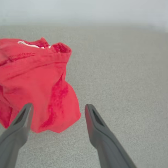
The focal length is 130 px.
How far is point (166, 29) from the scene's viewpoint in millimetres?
689

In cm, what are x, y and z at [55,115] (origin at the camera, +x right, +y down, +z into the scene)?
(-4.3, 4.8, 19.4)

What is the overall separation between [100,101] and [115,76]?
0.088 meters

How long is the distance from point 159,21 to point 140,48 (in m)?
0.283

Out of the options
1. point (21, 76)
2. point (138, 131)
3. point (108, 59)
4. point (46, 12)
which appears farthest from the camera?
point (46, 12)

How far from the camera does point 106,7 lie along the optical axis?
509 mm

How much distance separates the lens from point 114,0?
0.493 meters

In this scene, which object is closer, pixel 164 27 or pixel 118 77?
pixel 118 77

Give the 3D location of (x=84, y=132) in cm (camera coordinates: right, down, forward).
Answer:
(0.1, 10.3, 27.4)

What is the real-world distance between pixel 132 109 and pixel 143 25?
17.52 inches

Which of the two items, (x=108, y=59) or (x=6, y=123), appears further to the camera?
(x=108, y=59)

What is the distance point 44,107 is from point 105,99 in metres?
0.182

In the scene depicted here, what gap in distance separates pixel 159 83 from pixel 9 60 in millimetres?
399

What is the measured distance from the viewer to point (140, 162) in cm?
28.3

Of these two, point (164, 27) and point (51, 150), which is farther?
point (164, 27)

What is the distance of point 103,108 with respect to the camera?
0.311 metres

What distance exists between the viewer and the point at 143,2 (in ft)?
1.747

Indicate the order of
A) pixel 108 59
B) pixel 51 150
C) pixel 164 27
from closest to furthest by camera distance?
pixel 51 150, pixel 108 59, pixel 164 27

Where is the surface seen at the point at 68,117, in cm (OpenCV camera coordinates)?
(-2.5, 5.5, 21.3)

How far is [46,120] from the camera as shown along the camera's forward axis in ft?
0.598

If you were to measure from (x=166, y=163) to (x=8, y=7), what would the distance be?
61.1cm

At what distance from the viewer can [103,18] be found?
0.550 metres

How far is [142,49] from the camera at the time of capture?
1.469 feet
